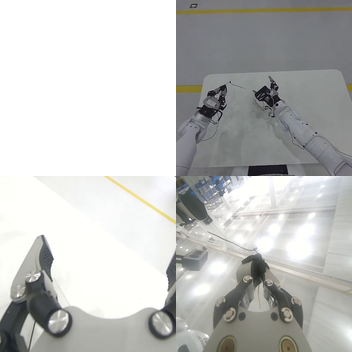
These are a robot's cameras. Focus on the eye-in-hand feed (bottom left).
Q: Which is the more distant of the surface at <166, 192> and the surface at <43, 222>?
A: the surface at <166, 192>
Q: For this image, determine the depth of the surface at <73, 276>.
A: ~0.30 m
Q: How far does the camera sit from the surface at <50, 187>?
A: ~1.45 m
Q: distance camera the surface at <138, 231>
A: ~1.41 m
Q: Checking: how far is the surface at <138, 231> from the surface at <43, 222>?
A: ~1.28 m
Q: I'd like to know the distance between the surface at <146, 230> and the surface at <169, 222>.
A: ~0.52 m
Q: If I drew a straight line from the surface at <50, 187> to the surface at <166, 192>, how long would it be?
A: ~2.10 m
